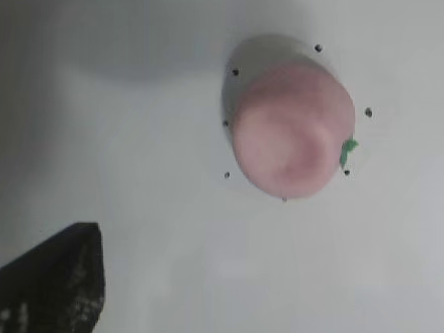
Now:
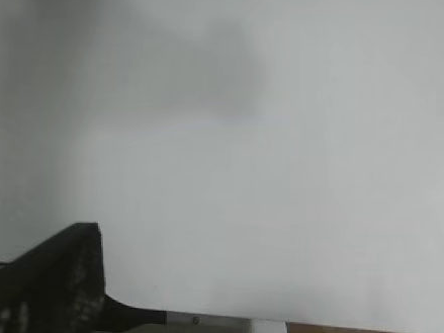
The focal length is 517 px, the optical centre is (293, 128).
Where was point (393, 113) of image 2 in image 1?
out of view
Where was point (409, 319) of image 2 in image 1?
out of view
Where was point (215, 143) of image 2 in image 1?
out of view
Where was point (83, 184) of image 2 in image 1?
out of view
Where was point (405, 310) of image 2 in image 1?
out of view
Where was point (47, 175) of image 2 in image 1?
out of view
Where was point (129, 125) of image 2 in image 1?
out of view
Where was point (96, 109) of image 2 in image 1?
out of view
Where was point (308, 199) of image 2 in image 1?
out of view
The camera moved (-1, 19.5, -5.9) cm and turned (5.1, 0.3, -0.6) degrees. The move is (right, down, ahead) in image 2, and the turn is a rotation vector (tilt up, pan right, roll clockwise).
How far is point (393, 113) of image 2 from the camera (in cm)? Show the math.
In image 1: out of view, so can't triangulate
Depth: about 34.5 cm
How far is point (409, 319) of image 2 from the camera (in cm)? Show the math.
In image 1: out of view, so can't triangulate
Depth: about 34.8 cm
